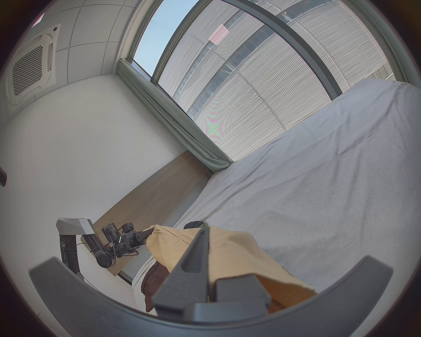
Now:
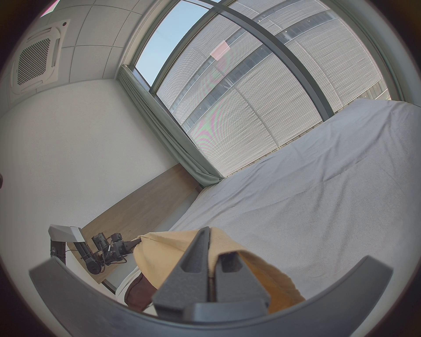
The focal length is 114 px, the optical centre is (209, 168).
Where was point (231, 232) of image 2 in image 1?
[247, 211]
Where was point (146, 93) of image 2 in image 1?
[148, 83]
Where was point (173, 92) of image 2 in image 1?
[174, 81]
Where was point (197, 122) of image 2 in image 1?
[201, 110]
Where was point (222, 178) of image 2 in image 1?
[232, 162]
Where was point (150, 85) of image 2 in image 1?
[150, 75]
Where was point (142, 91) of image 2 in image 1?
[143, 82]
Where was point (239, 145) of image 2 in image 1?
[248, 127]
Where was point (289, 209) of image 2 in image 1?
[306, 184]
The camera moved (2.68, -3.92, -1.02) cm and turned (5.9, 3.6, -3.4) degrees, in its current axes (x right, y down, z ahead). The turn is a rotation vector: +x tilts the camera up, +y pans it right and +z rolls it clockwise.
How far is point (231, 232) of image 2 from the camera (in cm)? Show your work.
Same point in image 1: (247, 211)
Lens distortion: too large to triangulate
Estimated depth ≈ 44.6 cm
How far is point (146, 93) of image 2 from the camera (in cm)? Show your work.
Same point in image 1: (148, 83)
Lens distortion: too large to triangulate
Estimated depth ≈ 125.3 cm
